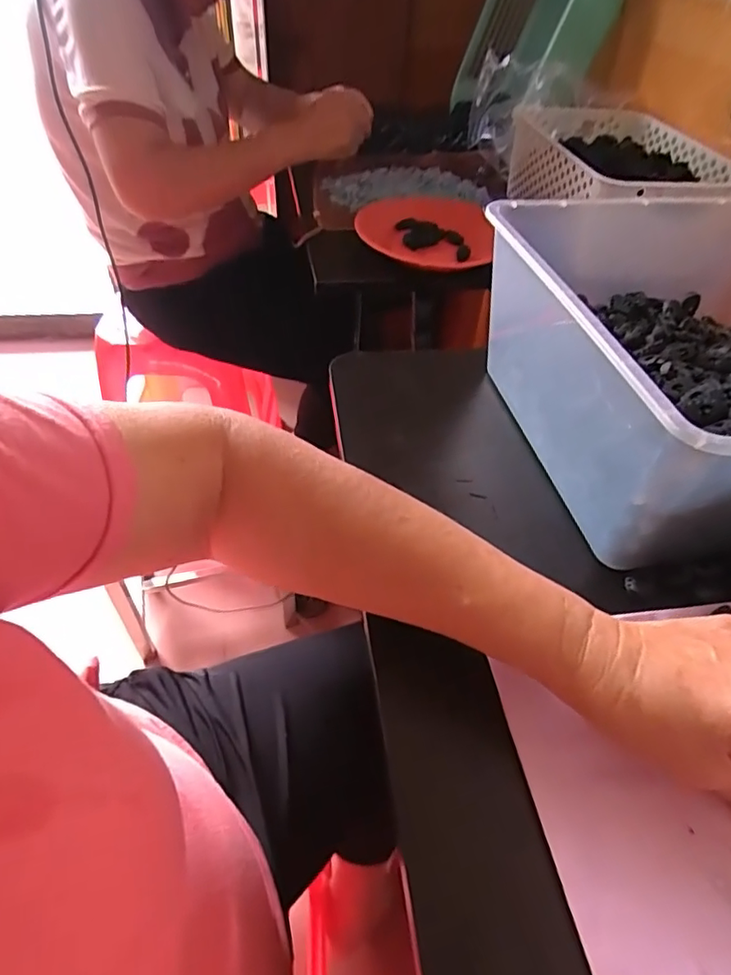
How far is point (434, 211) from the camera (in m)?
0.688
